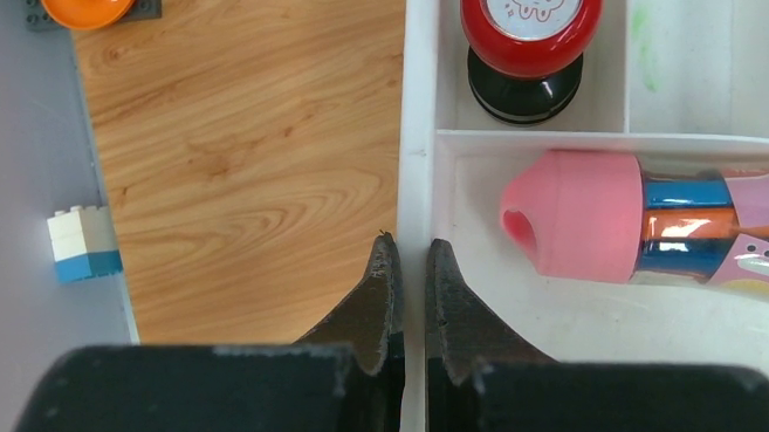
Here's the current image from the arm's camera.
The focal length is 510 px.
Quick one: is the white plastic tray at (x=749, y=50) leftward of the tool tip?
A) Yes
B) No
B

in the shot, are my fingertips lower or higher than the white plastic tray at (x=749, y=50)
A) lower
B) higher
A

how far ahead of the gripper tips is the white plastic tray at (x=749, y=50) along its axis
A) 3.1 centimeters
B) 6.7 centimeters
B

